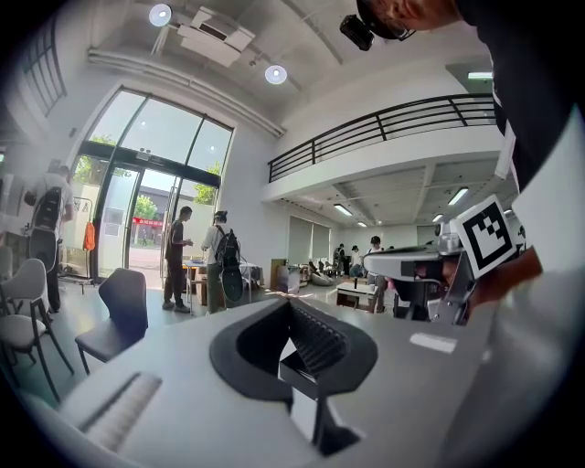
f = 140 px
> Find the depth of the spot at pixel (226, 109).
I'd estimate 2.94 m.
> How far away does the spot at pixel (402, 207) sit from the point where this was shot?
Maybe 3.81 m.
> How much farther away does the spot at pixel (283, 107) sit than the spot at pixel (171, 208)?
The spot at pixel (283, 107) is 1.38 m farther back.
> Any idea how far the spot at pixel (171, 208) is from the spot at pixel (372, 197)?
~5.13 m
